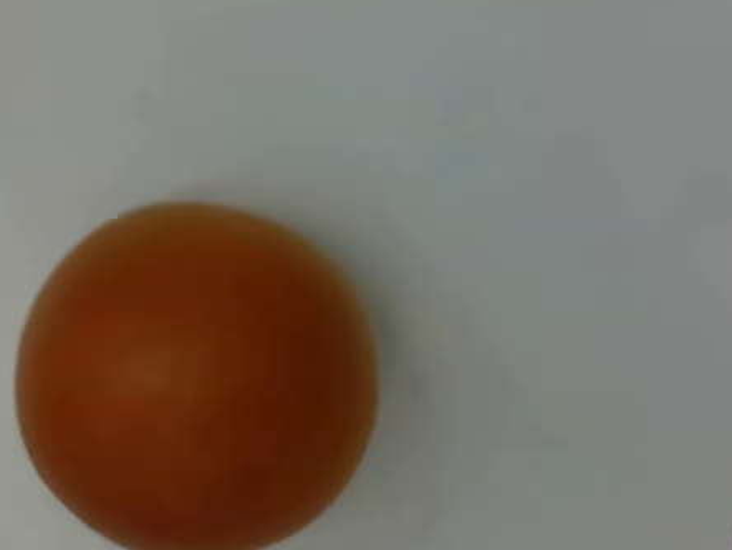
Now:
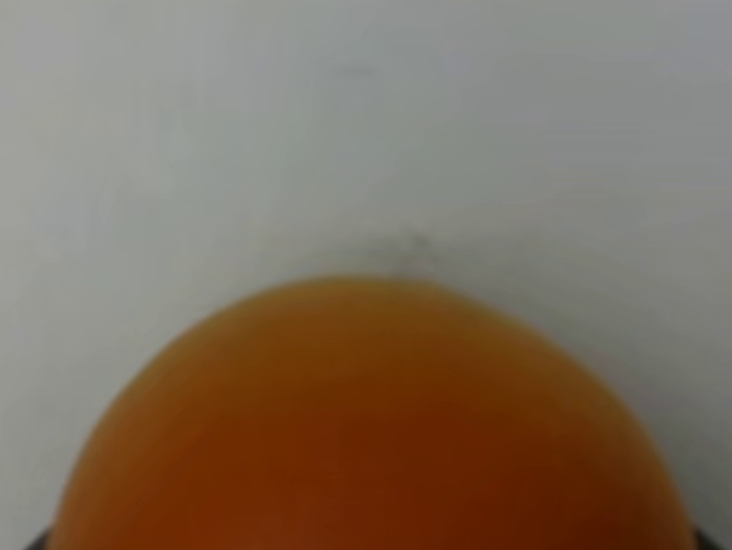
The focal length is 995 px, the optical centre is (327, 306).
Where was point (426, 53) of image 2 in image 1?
[171, 101]
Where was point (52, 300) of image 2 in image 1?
out of view
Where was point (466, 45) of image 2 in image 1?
[191, 92]
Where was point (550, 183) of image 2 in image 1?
[259, 155]
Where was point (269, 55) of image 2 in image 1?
[85, 122]
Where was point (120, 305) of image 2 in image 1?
[37, 281]
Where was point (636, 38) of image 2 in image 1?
[282, 67]
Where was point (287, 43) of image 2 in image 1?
[93, 114]
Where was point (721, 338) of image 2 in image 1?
[378, 218]
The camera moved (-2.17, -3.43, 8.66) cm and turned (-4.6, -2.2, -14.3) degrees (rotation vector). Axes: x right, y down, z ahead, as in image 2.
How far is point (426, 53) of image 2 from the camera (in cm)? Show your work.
Same point in image 1: (171, 101)
Lens distortion: small
With the camera's turn undone = (171, 101) rotated by (4.6, 2.2, 14.3) degrees = (273, -10)
Parallax in x = 273 - 426 = -153 px
Pixels from centre = 273 - 327 = -54 px
Depth = (focal length × move right - pixels from centre × move ahead) / parallax = (995 × (-2.17) - (-54) × 8.66) / (-153) = (-2159.15 - (-467.64)) / (-153) = -1691.51 / (-153) = 11.1 cm
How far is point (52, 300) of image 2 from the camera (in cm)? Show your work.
Same point in image 1: out of view, so can't triangulate
Depth by eye ≈ 11.6 cm
